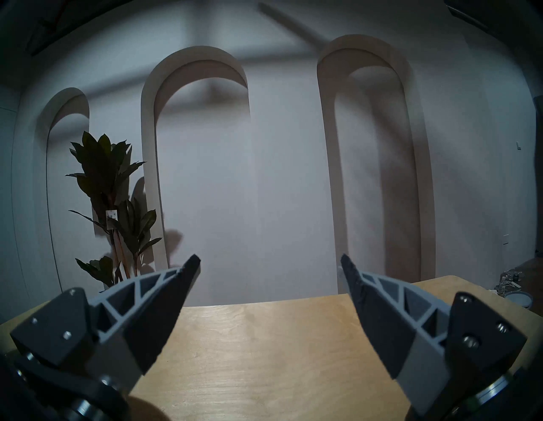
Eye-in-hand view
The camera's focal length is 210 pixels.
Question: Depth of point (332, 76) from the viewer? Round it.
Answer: about 1.6 meters

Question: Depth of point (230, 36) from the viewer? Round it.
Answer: about 1.4 meters

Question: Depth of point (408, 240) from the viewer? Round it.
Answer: about 1.6 meters

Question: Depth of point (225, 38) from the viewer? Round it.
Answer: about 1.4 meters

